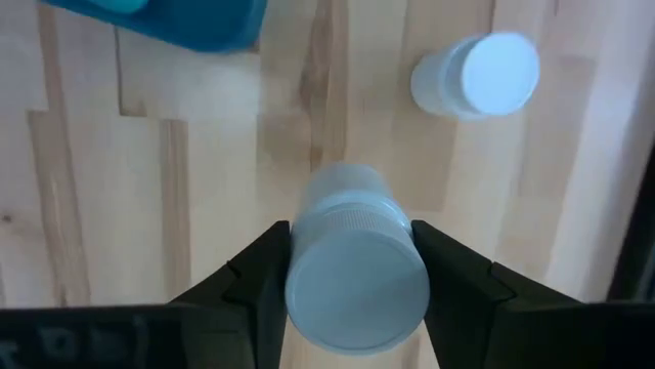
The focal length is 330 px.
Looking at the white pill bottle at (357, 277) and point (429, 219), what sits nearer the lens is the white pill bottle at (357, 277).
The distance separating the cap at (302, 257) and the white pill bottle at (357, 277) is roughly 0.014 m.
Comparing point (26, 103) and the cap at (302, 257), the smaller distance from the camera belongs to the cap at (302, 257).
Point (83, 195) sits 0.222 m from the camera.
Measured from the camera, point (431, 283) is 0.084 m away.
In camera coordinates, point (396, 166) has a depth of 0.227 m.
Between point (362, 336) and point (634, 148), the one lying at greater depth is point (634, 148).
